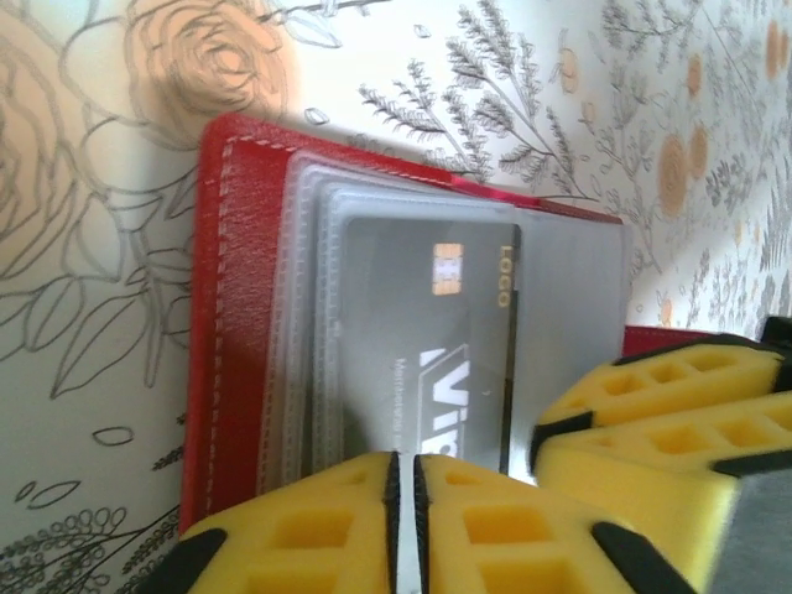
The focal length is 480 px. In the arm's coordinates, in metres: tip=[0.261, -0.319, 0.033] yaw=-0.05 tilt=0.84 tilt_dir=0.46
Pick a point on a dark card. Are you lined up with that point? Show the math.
Dark card: at (427, 335)
Where the gripper would land if it went straight down: (351, 449)
Gap right in the image: about 0.012 m
Gap up in the image: about 0.025 m
Image right, in the arm's axes = (cos(yaw), sin(yaw)) = (cos(-0.05), sin(-0.05)) = (0.999, -0.050)
Image up, in the arm's axes = (-sin(yaw), cos(yaw)) = (0.050, 0.999)
Move = gap right * image right + gap up * image up = 0.012 * (0.999, -0.050) + 0.025 * (0.050, 0.999) = (0.013, 0.024) m
New position = tip + move = (0.261, -0.319) + (0.013, 0.024) = (0.274, -0.295) m
Length of the move = sqrt(0.013^2 + 0.024^2) = 0.027 m
Lined up (within 0.02 m)? 0.027 >= 0.02, so no
